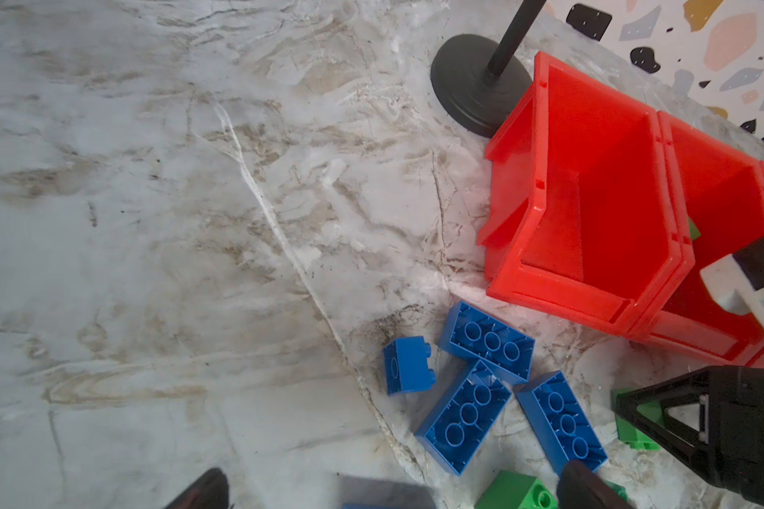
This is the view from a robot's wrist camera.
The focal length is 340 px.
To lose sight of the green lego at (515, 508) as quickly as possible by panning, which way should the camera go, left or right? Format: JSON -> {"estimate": "left"}
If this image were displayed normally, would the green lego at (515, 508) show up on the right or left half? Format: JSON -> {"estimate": "right"}
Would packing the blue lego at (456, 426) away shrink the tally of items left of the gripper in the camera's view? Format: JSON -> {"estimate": "no"}
